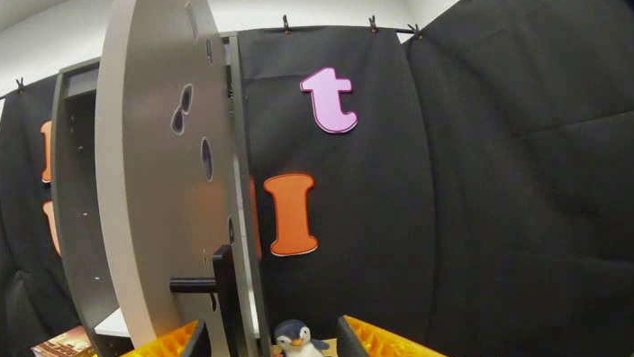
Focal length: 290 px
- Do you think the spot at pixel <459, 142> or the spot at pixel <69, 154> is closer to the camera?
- the spot at pixel <69, 154>
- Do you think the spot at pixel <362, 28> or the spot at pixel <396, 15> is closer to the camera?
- the spot at pixel <362, 28>
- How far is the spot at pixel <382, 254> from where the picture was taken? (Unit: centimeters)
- 98.6cm
